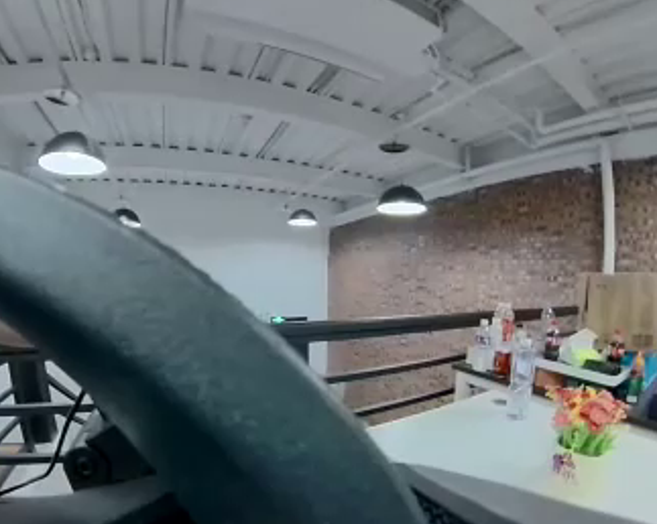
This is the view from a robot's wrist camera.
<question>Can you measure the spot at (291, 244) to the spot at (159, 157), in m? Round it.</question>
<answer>3.31 m</answer>
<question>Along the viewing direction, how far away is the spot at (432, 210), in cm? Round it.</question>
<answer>444 cm</answer>
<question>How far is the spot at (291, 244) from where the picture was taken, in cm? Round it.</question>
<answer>664 cm</answer>
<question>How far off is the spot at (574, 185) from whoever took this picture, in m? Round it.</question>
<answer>2.68 m</answer>
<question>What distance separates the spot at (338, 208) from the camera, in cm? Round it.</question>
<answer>696 cm</answer>
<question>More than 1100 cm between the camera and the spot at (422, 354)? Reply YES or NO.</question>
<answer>NO</answer>
